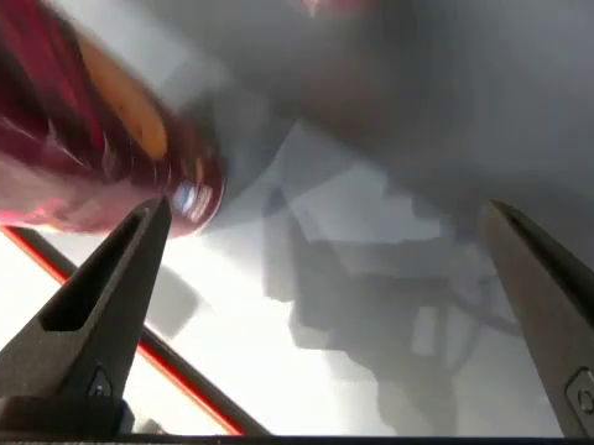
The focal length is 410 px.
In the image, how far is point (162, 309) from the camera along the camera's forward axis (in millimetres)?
235

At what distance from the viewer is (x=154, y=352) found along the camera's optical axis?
0.752 feet

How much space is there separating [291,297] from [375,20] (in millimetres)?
178

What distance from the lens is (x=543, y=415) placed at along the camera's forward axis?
204 mm

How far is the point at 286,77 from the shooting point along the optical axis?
0.829 feet

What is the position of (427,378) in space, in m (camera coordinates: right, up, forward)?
(0.069, -0.082, 0.212)

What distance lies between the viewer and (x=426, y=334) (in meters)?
0.216

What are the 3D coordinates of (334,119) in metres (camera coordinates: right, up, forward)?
(0.023, 0.062, 0.243)

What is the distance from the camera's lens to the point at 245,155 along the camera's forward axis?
0.245 meters

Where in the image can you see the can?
(52,124)

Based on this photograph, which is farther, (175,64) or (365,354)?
(175,64)

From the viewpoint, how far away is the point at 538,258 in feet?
0.311

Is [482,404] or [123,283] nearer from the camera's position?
[123,283]

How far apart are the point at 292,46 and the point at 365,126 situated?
72 millimetres

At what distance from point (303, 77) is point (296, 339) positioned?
158 millimetres

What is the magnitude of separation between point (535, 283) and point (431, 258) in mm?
129

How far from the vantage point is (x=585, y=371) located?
79 mm

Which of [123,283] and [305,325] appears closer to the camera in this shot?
[123,283]
